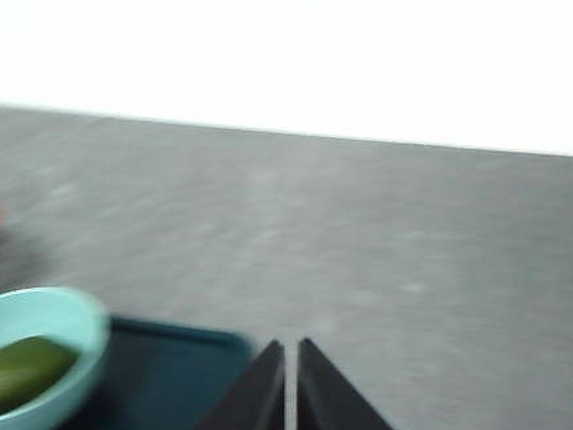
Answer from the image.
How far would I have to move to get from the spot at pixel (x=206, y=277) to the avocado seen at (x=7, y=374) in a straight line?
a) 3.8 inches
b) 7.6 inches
b
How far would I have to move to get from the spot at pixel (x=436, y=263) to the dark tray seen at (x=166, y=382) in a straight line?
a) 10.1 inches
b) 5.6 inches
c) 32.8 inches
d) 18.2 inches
a
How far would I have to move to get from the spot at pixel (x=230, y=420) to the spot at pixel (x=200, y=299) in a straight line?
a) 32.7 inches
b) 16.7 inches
b
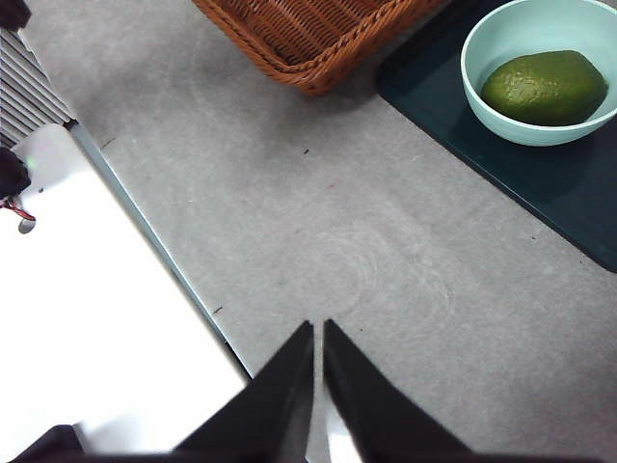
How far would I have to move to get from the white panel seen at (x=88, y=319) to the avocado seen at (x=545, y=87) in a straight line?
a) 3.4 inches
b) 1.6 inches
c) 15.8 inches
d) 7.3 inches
c
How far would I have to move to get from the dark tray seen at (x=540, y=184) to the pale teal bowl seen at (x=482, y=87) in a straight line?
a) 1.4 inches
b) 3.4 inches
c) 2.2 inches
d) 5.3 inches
b
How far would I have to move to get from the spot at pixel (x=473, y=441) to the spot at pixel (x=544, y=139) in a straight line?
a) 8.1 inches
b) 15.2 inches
a
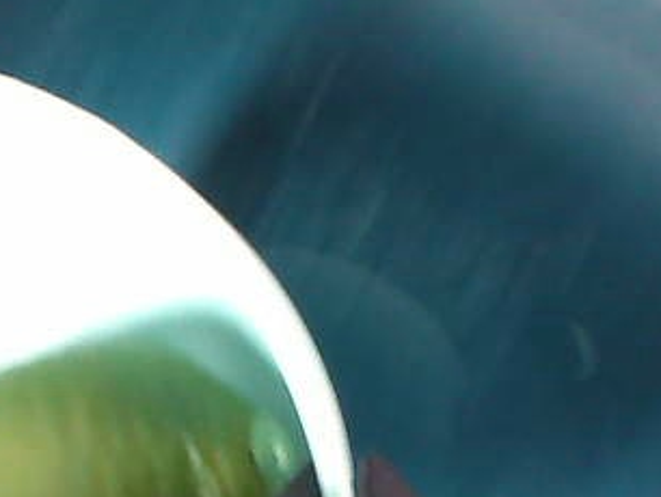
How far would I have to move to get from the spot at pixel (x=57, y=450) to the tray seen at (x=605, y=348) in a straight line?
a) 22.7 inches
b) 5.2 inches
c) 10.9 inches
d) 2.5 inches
b
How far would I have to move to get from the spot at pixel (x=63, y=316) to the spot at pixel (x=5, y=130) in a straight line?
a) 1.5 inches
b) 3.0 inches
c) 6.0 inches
a
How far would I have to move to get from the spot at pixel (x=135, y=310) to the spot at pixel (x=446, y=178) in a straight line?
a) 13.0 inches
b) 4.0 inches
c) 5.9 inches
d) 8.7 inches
b
